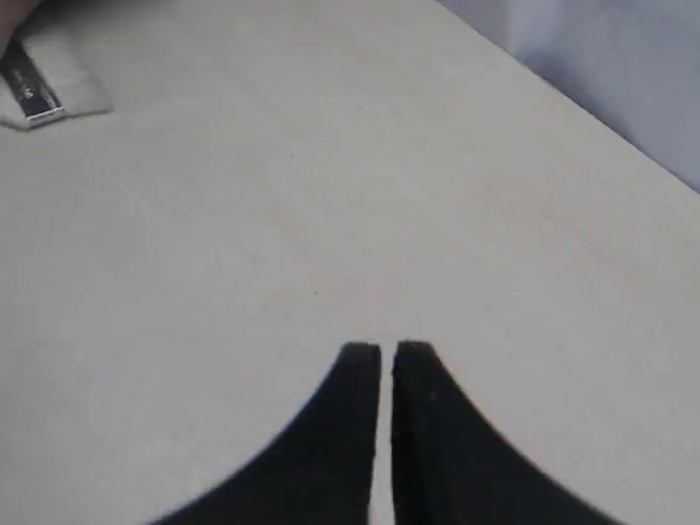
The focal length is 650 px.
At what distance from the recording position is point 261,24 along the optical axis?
569 mm

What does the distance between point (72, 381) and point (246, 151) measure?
20.2cm

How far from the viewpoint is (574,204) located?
0.505m

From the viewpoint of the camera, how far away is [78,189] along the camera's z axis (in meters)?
0.436

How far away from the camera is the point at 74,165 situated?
44.7 centimetres

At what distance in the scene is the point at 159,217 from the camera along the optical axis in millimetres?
433

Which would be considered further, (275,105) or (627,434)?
(275,105)

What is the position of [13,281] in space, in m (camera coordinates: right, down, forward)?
(-0.195, 0.011, 0.391)

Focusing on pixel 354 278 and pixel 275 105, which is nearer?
pixel 354 278

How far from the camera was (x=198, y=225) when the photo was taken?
1.425ft

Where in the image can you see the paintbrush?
(47,98)

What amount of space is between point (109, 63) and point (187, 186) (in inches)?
5.39

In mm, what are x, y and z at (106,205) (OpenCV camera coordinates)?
(-158, -37, 432)

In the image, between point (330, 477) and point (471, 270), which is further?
point (471, 270)

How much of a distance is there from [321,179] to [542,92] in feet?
0.787

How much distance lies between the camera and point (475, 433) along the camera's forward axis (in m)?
0.084

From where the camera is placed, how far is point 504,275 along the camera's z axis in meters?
0.452

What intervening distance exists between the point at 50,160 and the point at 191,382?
19.2cm
